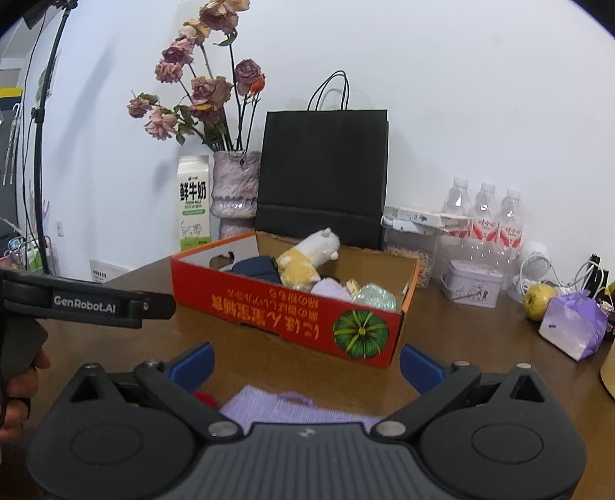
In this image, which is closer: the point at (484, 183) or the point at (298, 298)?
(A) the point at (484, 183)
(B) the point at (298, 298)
B
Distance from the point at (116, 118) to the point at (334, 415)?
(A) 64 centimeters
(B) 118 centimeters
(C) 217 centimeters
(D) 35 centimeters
B
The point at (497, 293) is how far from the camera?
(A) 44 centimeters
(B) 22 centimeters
A
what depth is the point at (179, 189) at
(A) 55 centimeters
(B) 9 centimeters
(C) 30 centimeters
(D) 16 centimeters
A
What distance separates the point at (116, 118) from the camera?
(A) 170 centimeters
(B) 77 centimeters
B
